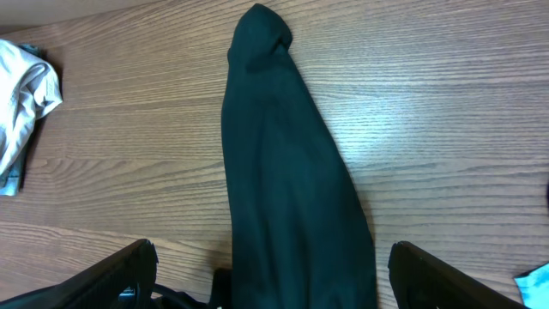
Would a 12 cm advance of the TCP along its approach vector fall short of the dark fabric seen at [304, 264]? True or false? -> true
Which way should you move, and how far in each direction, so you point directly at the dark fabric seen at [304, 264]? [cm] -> 3.9 cm to the right and 20.0 cm down in the end effector's frame.
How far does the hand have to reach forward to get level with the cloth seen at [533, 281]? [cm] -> 13.2 cm.
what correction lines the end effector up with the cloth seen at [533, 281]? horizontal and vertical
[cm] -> Needs 26.5 cm to the right and 16.4 cm down to point at the cloth seen at [533, 281].
